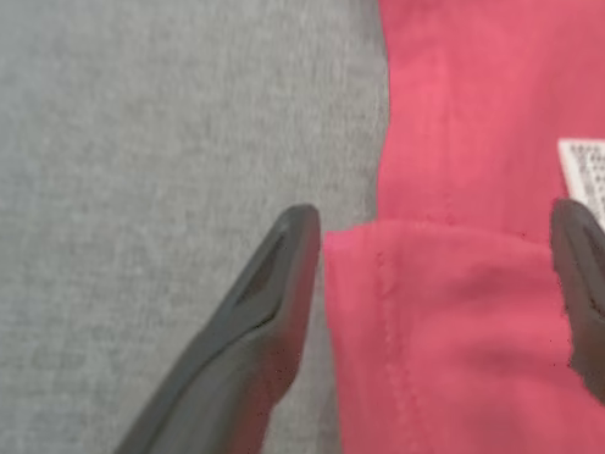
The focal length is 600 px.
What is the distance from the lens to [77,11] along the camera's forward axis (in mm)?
164

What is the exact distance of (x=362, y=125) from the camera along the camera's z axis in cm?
15.3

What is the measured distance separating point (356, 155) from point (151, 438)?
0.301 ft

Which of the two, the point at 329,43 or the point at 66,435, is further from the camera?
the point at 329,43

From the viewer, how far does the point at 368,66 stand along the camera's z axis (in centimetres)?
16.1

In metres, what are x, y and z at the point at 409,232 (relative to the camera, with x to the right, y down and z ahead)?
(0.022, 0.001, 0.125)

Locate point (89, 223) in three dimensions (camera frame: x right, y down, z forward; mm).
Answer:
(-44, -1, 139)

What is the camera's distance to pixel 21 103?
151 millimetres

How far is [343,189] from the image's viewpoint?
14.5 centimetres

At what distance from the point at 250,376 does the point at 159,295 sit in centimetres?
5.8

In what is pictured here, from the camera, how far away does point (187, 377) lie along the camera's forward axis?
0.079m

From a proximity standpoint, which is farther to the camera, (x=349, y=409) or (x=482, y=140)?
(x=482, y=140)

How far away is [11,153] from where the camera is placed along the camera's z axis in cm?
14.5

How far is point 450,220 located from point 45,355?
8.4cm

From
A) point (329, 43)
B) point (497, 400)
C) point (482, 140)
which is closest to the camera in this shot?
point (497, 400)

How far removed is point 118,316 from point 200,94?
0.057m

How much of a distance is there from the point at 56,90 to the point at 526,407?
0.128 meters

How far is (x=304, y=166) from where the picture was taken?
14.7 centimetres

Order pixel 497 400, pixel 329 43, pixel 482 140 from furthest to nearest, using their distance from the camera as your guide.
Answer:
pixel 329 43, pixel 482 140, pixel 497 400

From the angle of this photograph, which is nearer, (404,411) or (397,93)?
(404,411)

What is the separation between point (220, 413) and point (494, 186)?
8.4 centimetres

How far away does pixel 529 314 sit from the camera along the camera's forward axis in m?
0.120

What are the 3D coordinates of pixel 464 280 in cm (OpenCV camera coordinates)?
(3.4, 1.1, 12.2)
